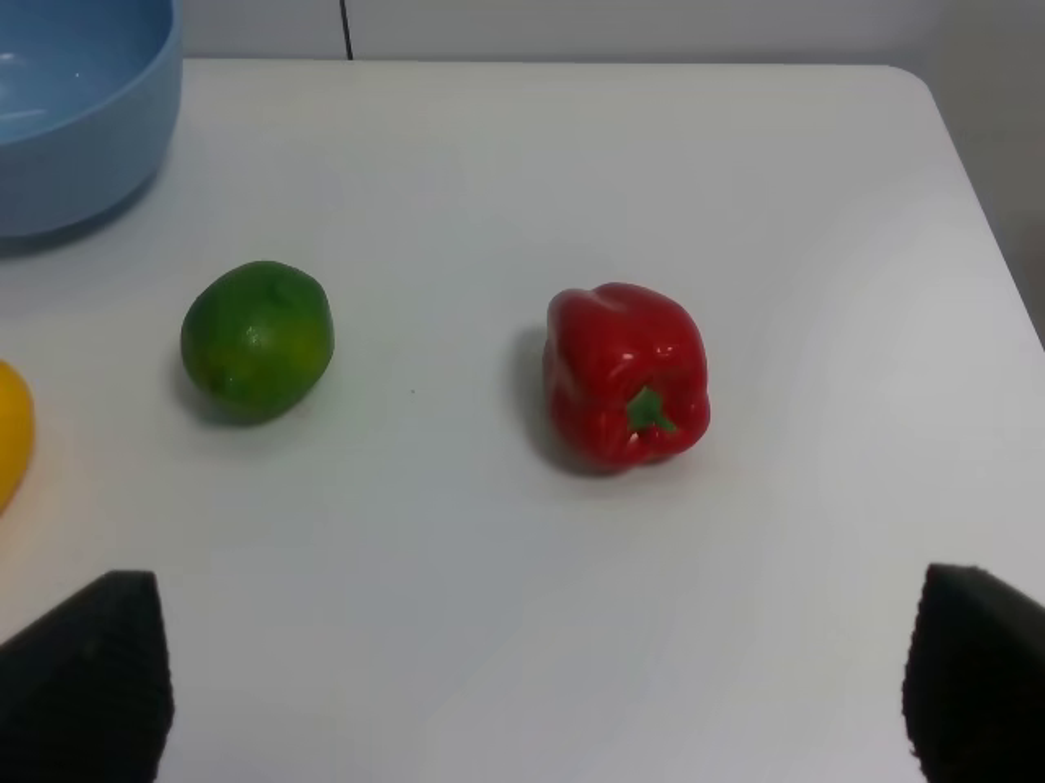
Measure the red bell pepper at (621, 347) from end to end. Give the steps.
Real span: about 8.8 cm
Edges: (614, 283), (636, 463)
Apparent span = sqrt((636 - 614)^2 + (463 - 283)^2) = 181 px
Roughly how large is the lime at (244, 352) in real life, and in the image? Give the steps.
Real span: about 7.5 cm
Edges: (204, 393), (316, 281)
Apparent span = sqrt((316 - 204)^2 + (393 - 281)^2) = 158 px
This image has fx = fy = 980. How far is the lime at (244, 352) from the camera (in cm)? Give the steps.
Distance from the camera = focal length * real span / apparent span = 980 * 7.5 / 158 = 46.5 cm
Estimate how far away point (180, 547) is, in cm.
43.9
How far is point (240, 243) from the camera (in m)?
0.567
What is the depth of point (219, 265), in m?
0.555
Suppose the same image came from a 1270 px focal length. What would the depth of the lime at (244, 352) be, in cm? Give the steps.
Distance from the camera = focal length * real span / apparent span = 1270 * 7.5 / 158 = 60.3 cm
